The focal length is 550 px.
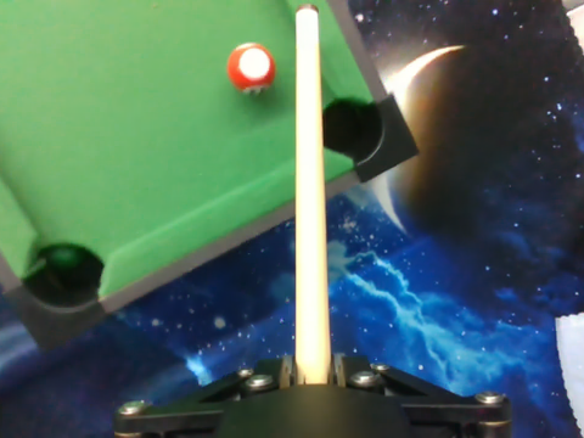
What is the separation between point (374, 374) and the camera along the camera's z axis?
0.146 meters

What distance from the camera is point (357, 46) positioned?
29.4 cm

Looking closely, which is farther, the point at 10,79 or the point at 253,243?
the point at 253,243

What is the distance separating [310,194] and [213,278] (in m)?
0.202

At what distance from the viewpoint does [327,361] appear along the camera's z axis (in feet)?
0.534

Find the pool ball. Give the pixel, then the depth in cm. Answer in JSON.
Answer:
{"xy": [253, 67], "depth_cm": 27.4}

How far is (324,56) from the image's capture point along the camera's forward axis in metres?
0.294

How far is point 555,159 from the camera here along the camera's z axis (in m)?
0.398

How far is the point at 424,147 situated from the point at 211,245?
0.562 ft

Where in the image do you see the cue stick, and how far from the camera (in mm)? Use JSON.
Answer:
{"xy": [312, 194], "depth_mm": 187}

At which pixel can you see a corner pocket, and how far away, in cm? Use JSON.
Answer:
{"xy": [348, 125], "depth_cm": 32.5}

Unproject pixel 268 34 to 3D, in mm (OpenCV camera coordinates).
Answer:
(-13, -101, 302)

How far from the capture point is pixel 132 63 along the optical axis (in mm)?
295

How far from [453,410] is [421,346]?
296mm

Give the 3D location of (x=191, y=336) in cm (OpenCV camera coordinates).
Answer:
(-6.8, 7.9, 37.8)

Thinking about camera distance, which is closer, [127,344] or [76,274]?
[76,274]

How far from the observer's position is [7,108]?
0.290m

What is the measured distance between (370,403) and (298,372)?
0.047 m

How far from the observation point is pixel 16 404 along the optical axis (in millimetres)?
366

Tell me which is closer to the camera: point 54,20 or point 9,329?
point 54,20
